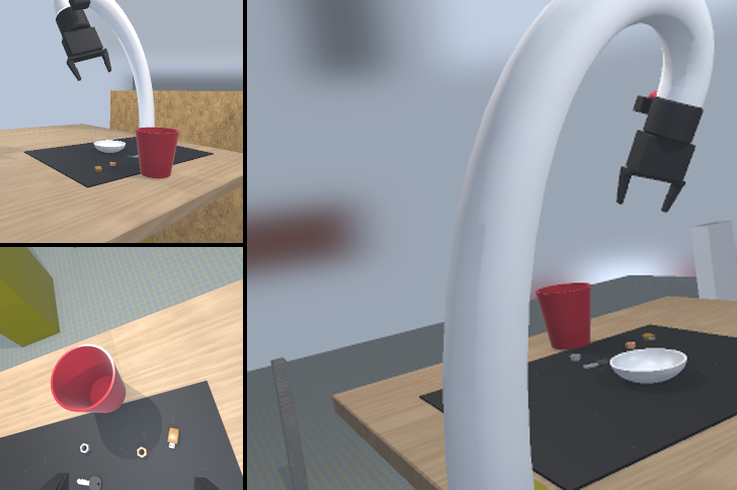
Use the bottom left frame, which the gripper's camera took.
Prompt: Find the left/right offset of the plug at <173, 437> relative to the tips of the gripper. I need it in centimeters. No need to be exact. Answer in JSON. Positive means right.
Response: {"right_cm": 6}

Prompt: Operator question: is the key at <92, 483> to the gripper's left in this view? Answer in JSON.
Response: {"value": true}

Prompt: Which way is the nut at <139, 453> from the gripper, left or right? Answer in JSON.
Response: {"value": "right"}

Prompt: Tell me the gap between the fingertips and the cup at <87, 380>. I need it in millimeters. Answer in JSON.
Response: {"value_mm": 252}

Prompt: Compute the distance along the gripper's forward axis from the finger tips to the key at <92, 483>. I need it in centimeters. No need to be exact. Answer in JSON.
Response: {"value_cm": 20}

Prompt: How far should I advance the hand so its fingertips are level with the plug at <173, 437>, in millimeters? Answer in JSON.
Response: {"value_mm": 187}

